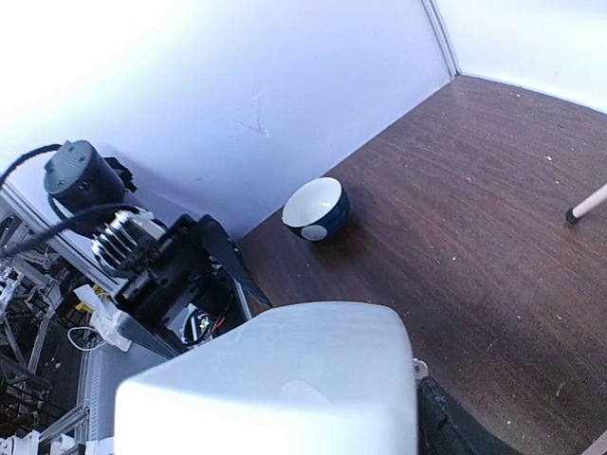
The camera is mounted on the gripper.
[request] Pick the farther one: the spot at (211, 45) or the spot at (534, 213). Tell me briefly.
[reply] Probably the spot at (211, 45).
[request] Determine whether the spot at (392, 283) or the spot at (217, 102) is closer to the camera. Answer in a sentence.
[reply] It looks like the spot at (392, 283) is nearer.
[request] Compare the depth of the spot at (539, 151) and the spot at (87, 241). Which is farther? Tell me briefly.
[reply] Farther: the spot at (87, 241)
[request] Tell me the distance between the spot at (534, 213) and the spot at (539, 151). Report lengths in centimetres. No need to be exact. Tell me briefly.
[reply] Close to 14 cm.
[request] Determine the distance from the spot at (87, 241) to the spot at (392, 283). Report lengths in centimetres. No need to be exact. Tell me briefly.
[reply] Estimated: 63 cm.
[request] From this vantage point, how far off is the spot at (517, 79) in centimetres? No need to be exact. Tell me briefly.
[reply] About 56 cm.
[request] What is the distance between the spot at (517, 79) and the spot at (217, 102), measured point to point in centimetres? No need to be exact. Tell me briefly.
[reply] Straight line: 65 cm.
